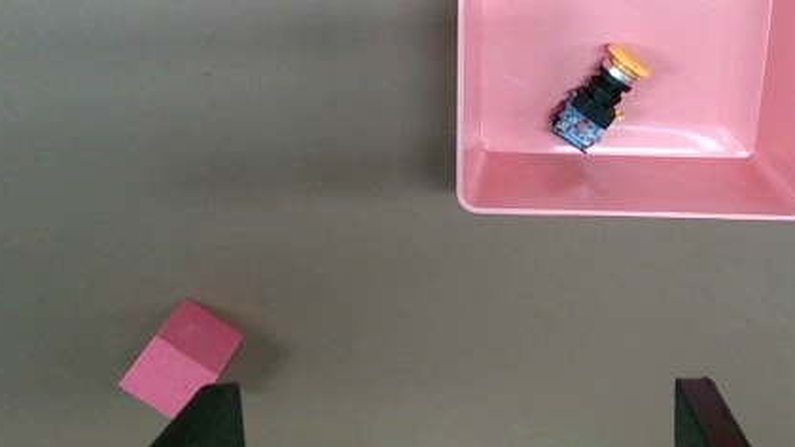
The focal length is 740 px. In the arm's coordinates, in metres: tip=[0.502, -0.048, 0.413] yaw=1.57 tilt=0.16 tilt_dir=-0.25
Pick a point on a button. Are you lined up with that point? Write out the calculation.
Button: at (597, 101)
Going straight down, the gripper lands at: (508, 55)
Error right in the image ≈ 0.066 m
Error up in the image ≈ -0.030 m
Image right, in the arm's axes = (cos(yaw), sin(yaw)) = (cos(1.57), sin(1.57)) = (0.001, 1.000)
Image up, in the arm's axes = (-sin(yaw), cos(yaw)) = (-1.000, 0.001)
Move = error right × image right + error up × image up = 0.066 × (0.001, 1.000) + (-0.030) × (-1.000, 0.001) = (0.030, 0.066) m
Goal = tip + move = (0.502, -0.048) + (0.030, 0.066) = (0.532, 0.018) m
Length of the move = √(0.030² + 0.066²) = 0.072 m
Lined up (within 0.02 m)? 0.072 ≥ 0.02, so no
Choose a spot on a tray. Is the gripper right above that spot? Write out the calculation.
Tray: at (655, 188)
Going straight down, the gripper lands at: (508, 55)
Error right in the image ≈ 0.107 m
Error up in the image ≈ -0.089 m
Image right, in the arm's axes = (cos(yaw), sin(yaw)) = (cos(1.57), sin(1.57)) = (0.001, 1.000)
Image up, in the arm's axes = (-sin(yaw), cos(yaw)) = (-1.000, 0.001)
Move = error right × image right + error up × image up = 0.107 × (0.001, 1.000) + (-0.089) × (-1.000, 0.001) = (0.089, 0.107) m
Goal = tip + move = (0.502, -0.048) + (0.089, 0.107) = (0.591, 0.059) m
Length of the move = √(0.089² + 0.107²) = 0.139 m
Lined up (within 0.02 m)? 0.139 ≥ 0.02, so no
